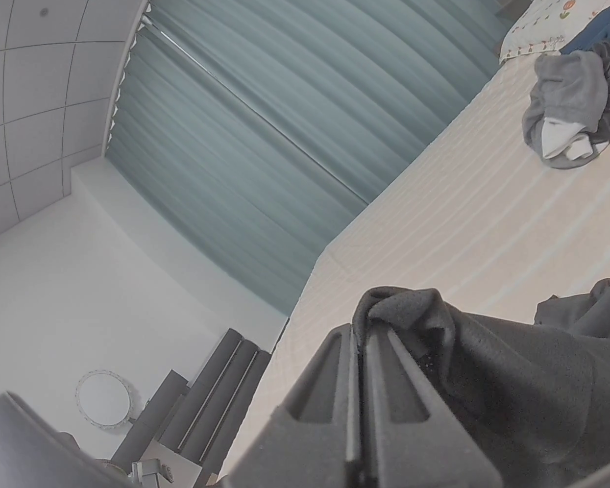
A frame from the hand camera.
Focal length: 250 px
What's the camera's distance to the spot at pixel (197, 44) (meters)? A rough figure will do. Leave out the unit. 1.5
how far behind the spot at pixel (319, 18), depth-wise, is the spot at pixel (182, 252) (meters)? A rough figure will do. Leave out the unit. 1.4
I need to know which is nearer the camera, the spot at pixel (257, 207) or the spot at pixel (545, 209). spot at pixel (545, 209)
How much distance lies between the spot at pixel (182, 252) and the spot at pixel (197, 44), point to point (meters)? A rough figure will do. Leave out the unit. 2.0
